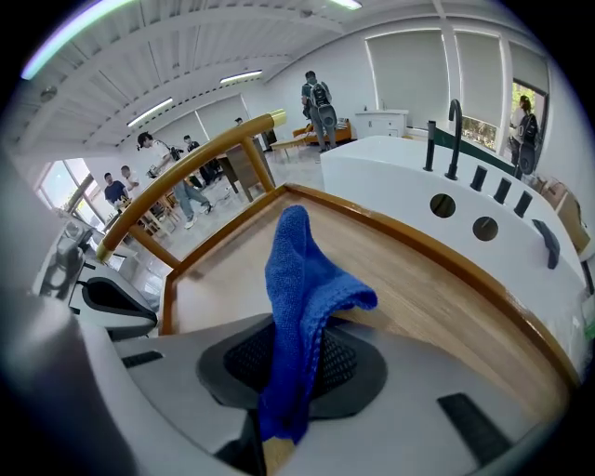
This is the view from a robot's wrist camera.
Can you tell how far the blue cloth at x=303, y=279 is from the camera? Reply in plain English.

The photo places the blue cloth at x=303, y=279 at a depth of 0.100 meters.

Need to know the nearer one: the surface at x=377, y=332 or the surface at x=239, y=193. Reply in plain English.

Looking at the surface at x=377, y=332 and the surface at x=239, y=193, the camera sits closer to the surface at x=377, y=332.

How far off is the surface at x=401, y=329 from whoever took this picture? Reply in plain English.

The surface at x=401, y=329 sits 0.079 meters from the camera.

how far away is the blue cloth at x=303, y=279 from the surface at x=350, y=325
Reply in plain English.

Taking depth into account, the surface at x=350, y=325 and the blue cloth at x=303, y=279 are 0.045 meters apart.

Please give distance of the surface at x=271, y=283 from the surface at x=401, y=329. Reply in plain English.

The surface at x=271, y=283 and the surface at x=401, y=329 sit about 0.102 meters from each other.

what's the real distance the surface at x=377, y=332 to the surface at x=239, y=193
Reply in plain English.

The direct distance between the surface at x=377, y=332 and the surface at x=239, y=193 works out to 2.607 meters.

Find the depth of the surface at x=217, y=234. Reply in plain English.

The distance from the camera to the surface at x=217, y=234 is 0.225 meters.

